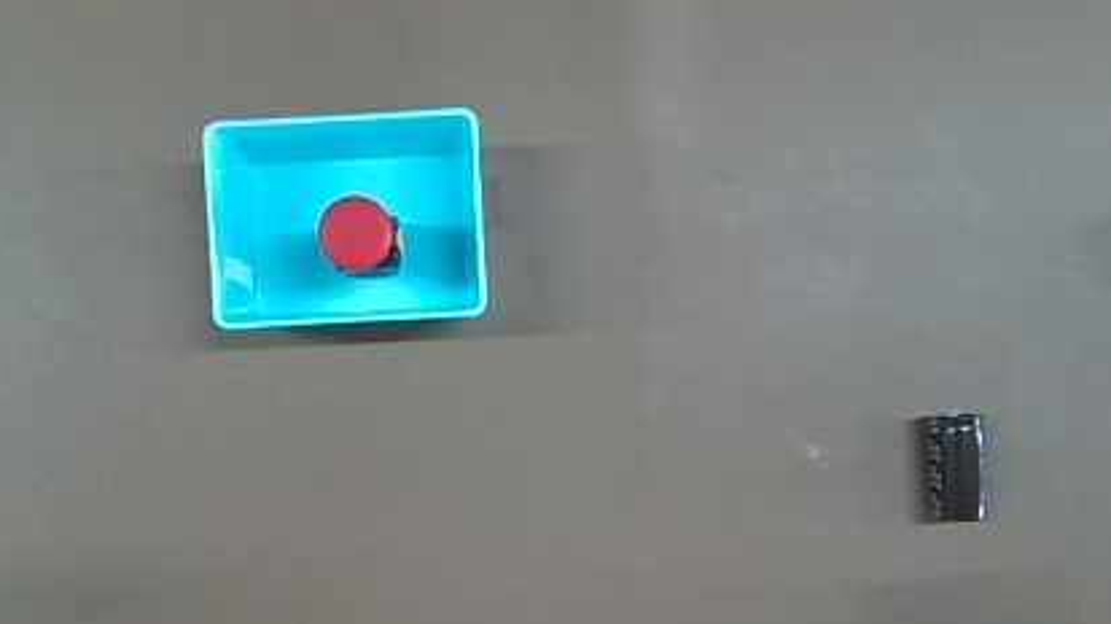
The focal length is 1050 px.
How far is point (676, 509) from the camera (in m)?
0.618
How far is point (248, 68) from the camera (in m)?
0.609
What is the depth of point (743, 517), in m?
0.617
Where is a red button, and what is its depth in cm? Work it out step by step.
Pixel: (359, 232)
Opposite edges: (318, 232), (394, 232)
Size in the image = 394 − 318 = 76 px
True size ≈ 3.9 cm
Distance from the camera = focal length × true size / size in the image = 1050 × 3.9 / 76 = 53.9 cm
